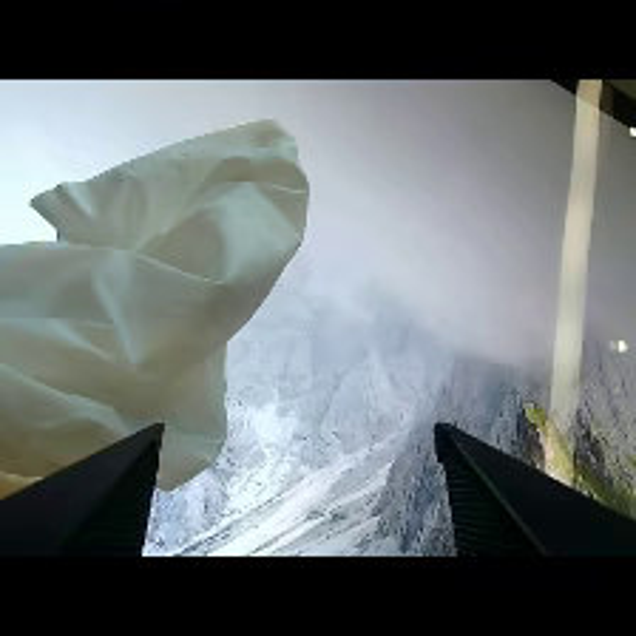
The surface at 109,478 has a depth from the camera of 129 millimeters.
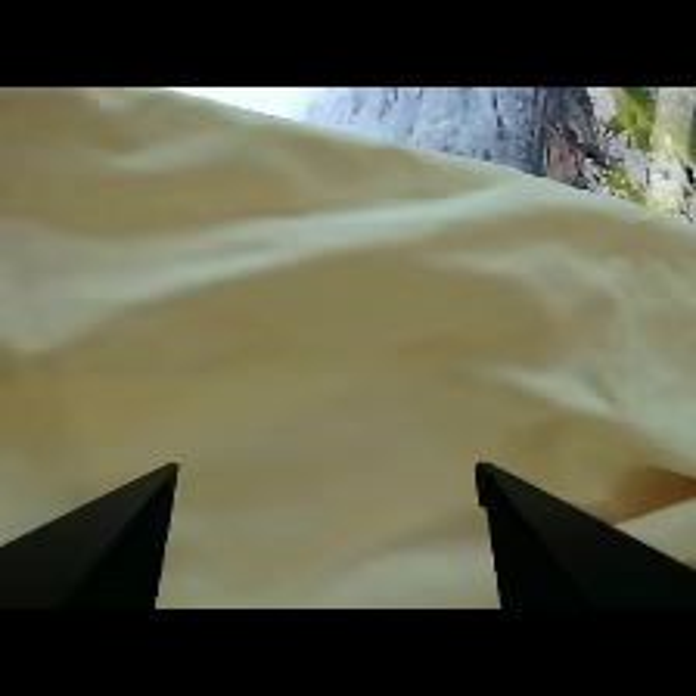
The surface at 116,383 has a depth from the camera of 294 millimeters.
